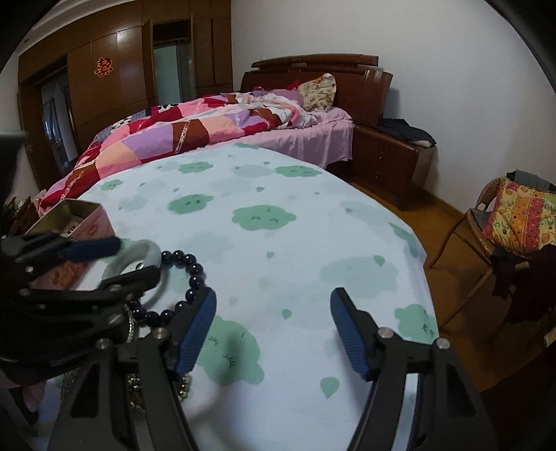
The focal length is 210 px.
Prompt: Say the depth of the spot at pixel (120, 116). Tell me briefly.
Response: 210.7 cm from the camera.

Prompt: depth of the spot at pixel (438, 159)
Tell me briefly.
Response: Around 114.5 cm.

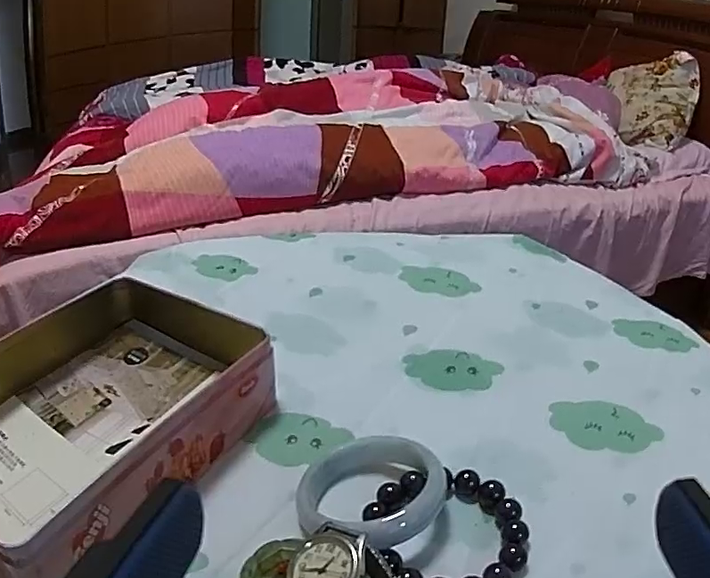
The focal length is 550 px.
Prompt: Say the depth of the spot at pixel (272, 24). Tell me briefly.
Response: 370.8 cm from the camera.

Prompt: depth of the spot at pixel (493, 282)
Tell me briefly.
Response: Around 44.7 cm.

